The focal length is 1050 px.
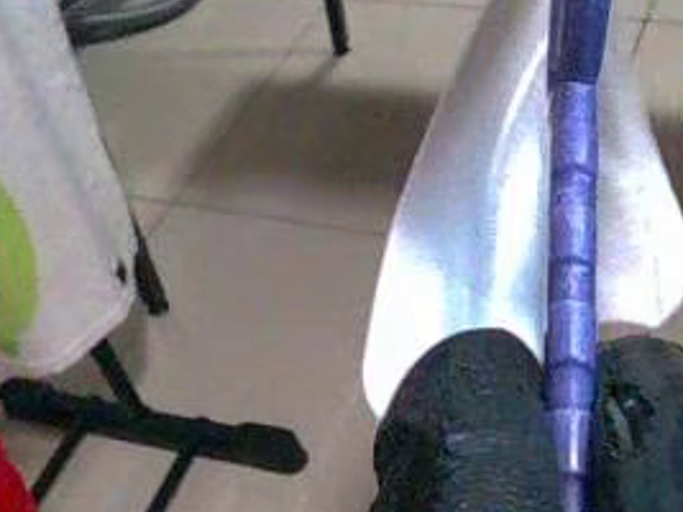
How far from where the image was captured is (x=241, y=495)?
1.09 metres

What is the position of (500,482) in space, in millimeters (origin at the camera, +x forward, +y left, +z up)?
(65, -10, -15)

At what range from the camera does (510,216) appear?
0.396 feet

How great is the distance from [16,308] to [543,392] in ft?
3.07

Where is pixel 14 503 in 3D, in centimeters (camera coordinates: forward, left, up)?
(89.8, 27.1, -20.7)

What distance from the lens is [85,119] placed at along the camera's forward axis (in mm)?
977

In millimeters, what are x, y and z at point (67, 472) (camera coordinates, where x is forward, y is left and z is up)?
(1179, 298, -240)

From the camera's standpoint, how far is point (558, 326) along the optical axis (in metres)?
0.09

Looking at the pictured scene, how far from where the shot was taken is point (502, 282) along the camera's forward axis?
0.12 m

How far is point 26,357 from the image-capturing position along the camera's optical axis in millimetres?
1013

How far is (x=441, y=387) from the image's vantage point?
77 millimetres

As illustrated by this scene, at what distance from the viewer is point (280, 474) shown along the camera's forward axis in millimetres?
1095

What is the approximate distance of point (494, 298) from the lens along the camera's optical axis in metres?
0.12
